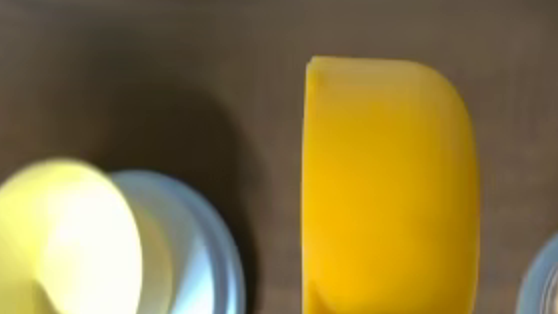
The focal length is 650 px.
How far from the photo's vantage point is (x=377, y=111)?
101 millimetres

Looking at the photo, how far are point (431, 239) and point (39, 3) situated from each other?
18.12 inches

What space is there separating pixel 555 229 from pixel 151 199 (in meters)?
0.21

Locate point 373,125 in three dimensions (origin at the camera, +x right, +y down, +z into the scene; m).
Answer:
(0.014, -0.005, 0.099)

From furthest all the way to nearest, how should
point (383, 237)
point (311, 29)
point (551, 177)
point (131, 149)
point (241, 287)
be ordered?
point (131, 149) → point (311, 29) → point (241, 287) → point (551, 177) → point (383, 237)

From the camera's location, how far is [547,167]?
31.8 centimetres

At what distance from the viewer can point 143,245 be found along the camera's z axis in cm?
30.5

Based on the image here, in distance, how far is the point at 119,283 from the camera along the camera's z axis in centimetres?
34.8

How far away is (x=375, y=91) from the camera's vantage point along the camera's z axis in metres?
0.10

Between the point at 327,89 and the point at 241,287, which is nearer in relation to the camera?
the point at 327,89

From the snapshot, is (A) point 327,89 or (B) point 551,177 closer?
(A) point 327,89

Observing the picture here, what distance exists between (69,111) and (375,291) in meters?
0.40

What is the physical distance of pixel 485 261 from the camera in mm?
318

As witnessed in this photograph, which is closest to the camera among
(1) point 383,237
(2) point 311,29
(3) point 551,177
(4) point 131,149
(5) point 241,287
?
(1) point 383,237

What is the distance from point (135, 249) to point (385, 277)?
0.746 feet

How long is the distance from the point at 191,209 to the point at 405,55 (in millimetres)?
146

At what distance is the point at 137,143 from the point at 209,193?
0.215 feet

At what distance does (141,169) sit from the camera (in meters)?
0.42

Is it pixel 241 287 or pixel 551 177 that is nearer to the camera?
pixel 551 177

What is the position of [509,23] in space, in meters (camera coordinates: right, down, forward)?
(0.121, -0.070, 0.345)

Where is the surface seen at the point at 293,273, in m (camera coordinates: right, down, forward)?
(0.008, 0.065, 0.357)

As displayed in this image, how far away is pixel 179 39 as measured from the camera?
430 millimetres

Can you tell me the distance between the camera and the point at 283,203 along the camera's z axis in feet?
1.22
